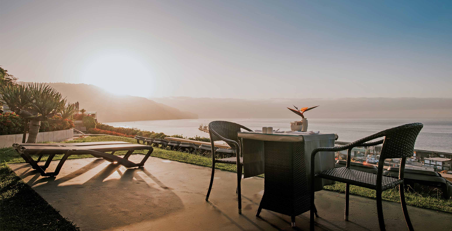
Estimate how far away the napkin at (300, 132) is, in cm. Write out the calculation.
Endpoints: (285, 132), (319, 132)
True size ≈ 33.2 cm
Size in pixels = 319 − 285 = 34 px
Focal length ≈ 240 px
Depth = focal length × true size ÷ size in pixels = 240 × 33.2 ÷ 34 = 234.4 cm
